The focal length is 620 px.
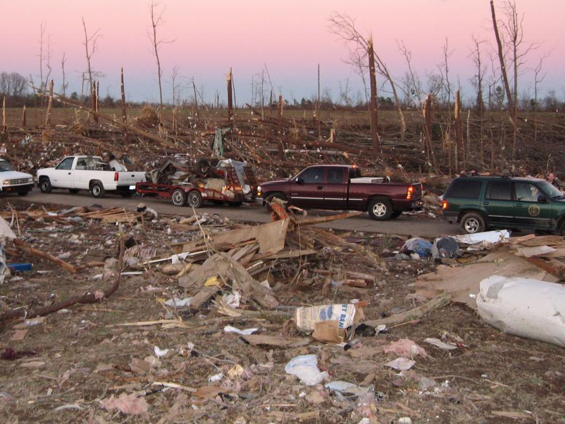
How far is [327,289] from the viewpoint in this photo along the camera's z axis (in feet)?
33.4

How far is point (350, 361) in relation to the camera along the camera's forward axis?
686 centimetres

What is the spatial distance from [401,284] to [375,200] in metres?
8.38

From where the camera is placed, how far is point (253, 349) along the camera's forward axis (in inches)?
287

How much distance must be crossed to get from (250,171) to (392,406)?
1717 centimetres

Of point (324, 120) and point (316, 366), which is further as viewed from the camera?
point (324, 120)

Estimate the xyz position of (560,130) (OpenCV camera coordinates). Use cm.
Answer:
(1601, -477, 3671)

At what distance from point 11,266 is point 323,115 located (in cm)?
4391

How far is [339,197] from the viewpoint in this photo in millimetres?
19429

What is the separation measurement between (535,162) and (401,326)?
82.0ft

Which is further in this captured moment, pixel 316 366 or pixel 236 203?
pixel 236 203

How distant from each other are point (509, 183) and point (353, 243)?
5309 millimetres

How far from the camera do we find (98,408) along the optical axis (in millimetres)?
5688

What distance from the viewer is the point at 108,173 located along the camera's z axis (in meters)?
23.9

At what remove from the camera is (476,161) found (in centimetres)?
2842

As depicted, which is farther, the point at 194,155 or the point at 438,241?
the point at 194,155

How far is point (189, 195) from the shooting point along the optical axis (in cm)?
2169

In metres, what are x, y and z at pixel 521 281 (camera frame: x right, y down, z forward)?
(2.89, 0.83, 7.79)

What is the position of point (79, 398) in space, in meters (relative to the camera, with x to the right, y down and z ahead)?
(-1.92, 1.77, 5.92)

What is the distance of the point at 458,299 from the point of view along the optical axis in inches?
357

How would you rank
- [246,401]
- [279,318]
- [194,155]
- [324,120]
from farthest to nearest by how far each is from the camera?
[324,120] → [194,155] → [279,318] → [246,401]

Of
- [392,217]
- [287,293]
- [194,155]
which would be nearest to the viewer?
[287,293]

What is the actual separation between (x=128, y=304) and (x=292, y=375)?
3.82 metres
